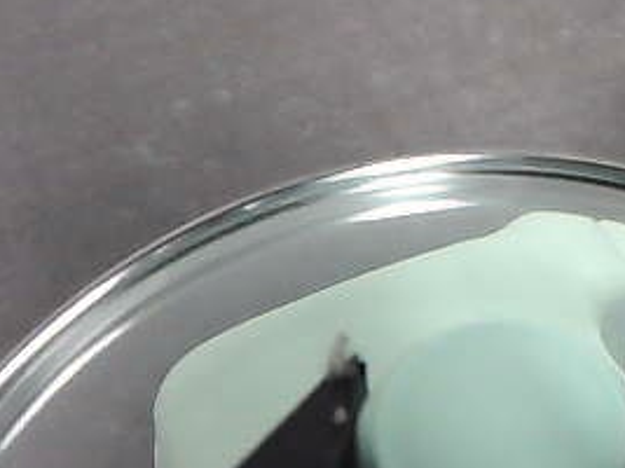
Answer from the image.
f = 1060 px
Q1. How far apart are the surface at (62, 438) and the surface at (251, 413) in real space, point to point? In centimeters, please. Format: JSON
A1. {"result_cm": 3.1}

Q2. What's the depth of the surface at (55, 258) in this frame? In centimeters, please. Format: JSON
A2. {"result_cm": 46.8}

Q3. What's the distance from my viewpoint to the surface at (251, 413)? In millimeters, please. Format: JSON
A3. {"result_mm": 189}

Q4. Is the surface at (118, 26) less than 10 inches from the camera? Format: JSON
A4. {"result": false}

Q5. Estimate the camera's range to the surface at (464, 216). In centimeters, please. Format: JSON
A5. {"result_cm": 18.9}

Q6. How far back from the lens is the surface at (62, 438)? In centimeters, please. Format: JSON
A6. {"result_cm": 17.2}

